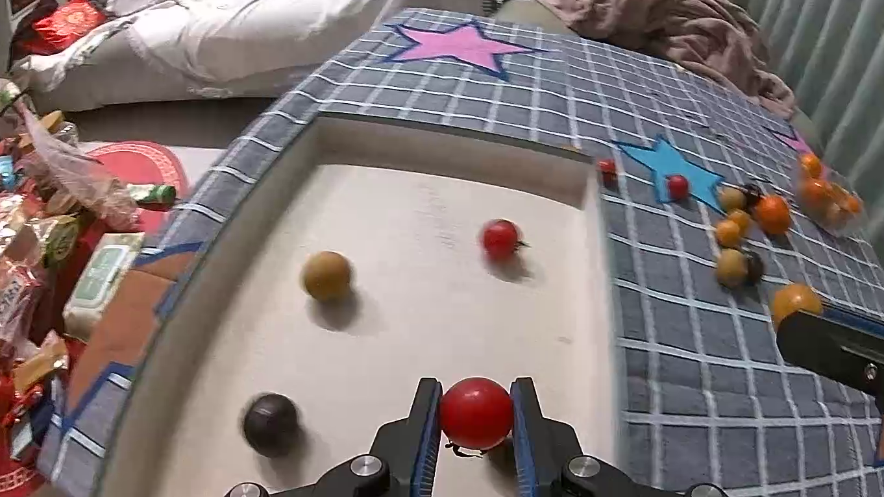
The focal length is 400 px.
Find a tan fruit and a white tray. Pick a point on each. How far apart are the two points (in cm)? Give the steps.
Tan fruit: at (327, 276), depth ≈ 18.6 cm
White tray: at (408, 337), depth ≈ 19.5 cm
Offset in the image plane ≈ 4.9 cm
Depth offset = 19.5 - 18.6 = 0.9 cm
Straight-line distance = √(offset in the image plane² + depth offset²) = √(4.9² + 0.9²) = 5.0 cm
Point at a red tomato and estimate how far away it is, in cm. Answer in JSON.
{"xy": [476, 413], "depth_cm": 10.6}
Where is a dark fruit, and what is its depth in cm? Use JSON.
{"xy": [270, 423], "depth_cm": 13.6}
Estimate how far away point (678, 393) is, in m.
0.197
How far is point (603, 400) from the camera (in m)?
0.169
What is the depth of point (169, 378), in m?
0.146
